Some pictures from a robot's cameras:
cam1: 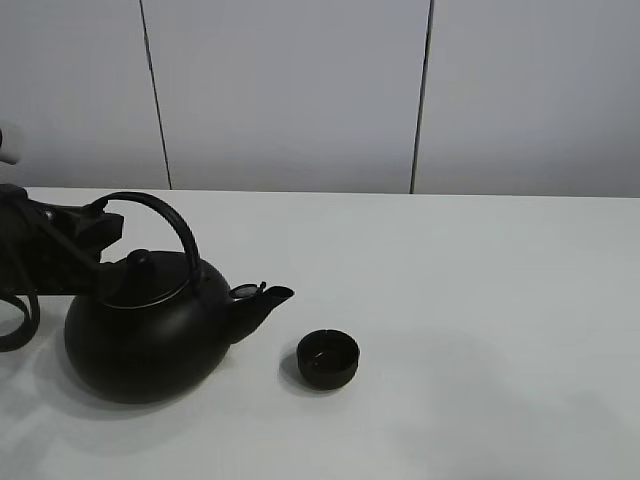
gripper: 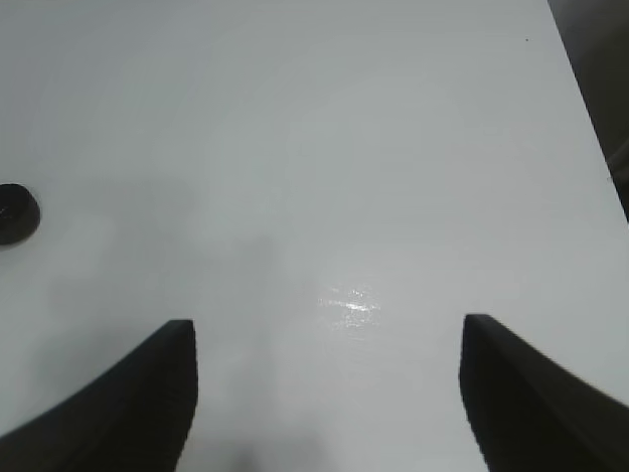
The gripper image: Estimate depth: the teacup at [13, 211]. 382 mm
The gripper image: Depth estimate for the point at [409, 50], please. 536 mm
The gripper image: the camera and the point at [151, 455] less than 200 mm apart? yes
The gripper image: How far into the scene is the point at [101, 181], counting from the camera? 427 mm
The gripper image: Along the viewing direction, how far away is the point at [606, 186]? 446 mm
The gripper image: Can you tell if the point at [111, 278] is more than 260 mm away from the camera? yes
